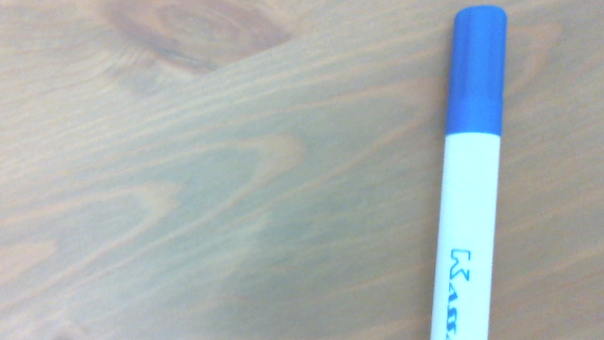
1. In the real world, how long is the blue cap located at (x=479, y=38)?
1.4 in
